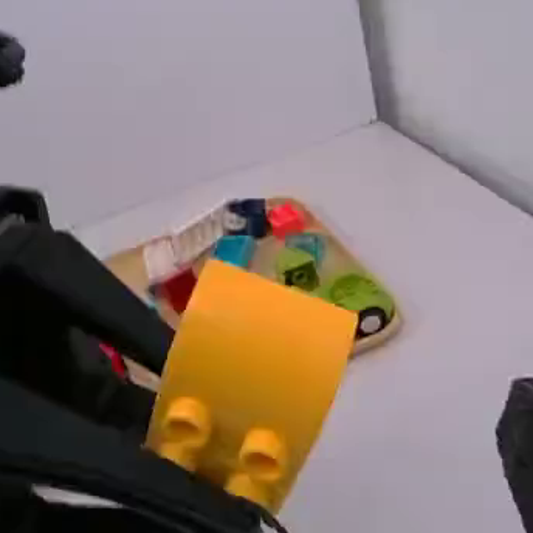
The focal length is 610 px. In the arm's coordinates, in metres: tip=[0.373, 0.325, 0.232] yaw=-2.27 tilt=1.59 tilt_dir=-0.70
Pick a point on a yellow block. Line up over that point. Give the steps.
Yellow block: pixel (261, 349)
Going straight down, the gripper lands at: (258, 529)
Gap right in the picture ≈ 0.008 m
Gap up in the picture ≈ 0.013 m
Picture right, in the arm's axes = (cos(yaw), sin(yaw)) = (cos(-2.27), sin(-2.27)) = (-0.644, -0.765)
Picture up, in the arm's axes = (-sin(yaw), cos(yaw)) = (0.765, -0.644)
Move = gap right × picture right + gap up × picture up = 0.008 × (-0.644, -0.765) + 0.013 × (0.765, -0.644) = (0.005, -0.014) m
Goal = tip + move = (0.373, 0.325) + (0.005, -0.014) = (0.378, 0.311) m
Distance to move = √(0.005² + (-0.014)²) = 0.015 m
Lined up before moving (within 0.02 m)? 0.015 < 0.02, so yes
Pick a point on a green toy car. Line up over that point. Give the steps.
Green toy car: pixel (357, 293)
Going straight down, the gripper lands at: (258, 529)
Gap right in the picture ≈ 0.056 m
Gap up in the picture ≈ 0.341 m
Picture right, in the arm's axes = (cos(yaw), sin(yaw)) = (cos(-2.27), sin(-2.27)) = (-0.644, -0.765)
Picture up, in the arm's axes = (-sin(yaw), cos(yaw)) = (0.765, -0.644)
Move = gap right × picture right + gap up × picture up = 0.056 × (-0.644, -0.765) + 0.341 × (0.765, -0.644) = (0.225, -0.262) m
Goal = tip + move = (0.373, 0.325) + (0.225, -0.262) = (0.598, 0.063) m
Distance to move = √(0.225² + (-0.262)²) = 0.345 m
Lined up before moving (within 0.02 m)? 0.345 ≥ 0.02, so no
